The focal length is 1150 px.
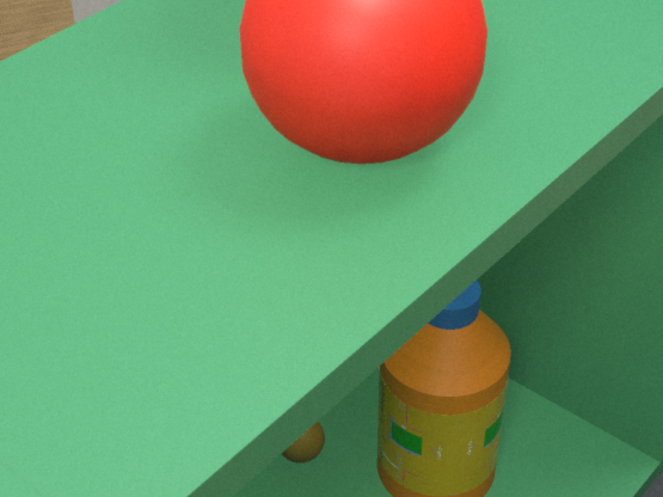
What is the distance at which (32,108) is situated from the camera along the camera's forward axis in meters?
0.380

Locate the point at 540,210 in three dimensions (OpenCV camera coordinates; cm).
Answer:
(6.3, -1.1, 34.9)

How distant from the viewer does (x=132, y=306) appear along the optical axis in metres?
0.306

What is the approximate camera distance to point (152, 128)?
370mm

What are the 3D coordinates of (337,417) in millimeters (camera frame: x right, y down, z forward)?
(4, 99, 670)

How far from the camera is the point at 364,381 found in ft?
2.270

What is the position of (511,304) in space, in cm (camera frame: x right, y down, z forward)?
(10.3, 3.2, 65.8)

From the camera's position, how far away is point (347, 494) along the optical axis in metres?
0.628

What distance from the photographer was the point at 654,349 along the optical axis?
0.602 m

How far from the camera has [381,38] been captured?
308 millimetres

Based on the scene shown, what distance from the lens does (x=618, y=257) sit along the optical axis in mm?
587

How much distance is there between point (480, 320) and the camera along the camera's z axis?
566mm
